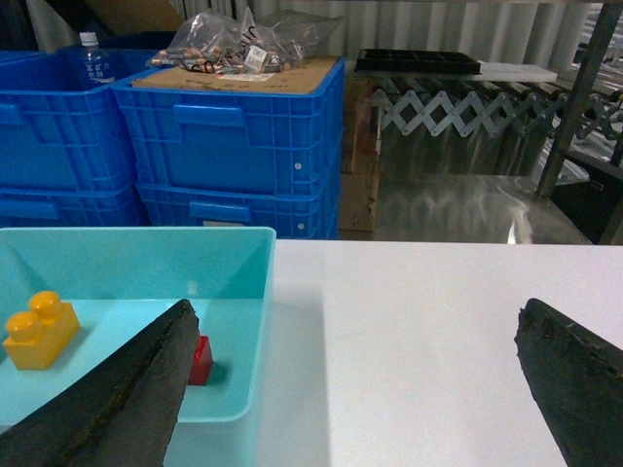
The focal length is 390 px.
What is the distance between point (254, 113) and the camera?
1.832 feet

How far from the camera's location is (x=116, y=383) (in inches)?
2.73

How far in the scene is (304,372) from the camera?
0.39m

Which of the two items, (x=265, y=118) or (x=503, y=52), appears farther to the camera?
(x=503, y=52)

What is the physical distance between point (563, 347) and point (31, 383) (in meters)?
0.45

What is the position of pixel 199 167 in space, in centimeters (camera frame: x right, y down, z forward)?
(-18.8, -12.1, 62.6)

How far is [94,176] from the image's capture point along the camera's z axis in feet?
2.02

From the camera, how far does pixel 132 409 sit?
0.230 ft

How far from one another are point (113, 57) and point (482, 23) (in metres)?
1.65

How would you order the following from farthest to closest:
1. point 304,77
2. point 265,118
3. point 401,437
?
point 304,77
point 265,118
point 401,437

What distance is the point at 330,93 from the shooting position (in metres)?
0.66

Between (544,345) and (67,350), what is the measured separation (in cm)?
45.4

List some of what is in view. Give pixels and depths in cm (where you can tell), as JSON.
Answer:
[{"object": "grey folding lattice", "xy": [458, 111], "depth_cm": 140.0}, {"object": "red block", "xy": [201, 359]}, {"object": "blue box", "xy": [260, 293]}]

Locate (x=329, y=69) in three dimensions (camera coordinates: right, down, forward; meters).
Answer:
(0.026, -0.340, 0.761)

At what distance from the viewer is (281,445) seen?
0.33 metres

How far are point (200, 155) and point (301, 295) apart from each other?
0.29 m

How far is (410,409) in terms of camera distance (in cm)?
36.1

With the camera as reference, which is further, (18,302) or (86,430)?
(18,302)
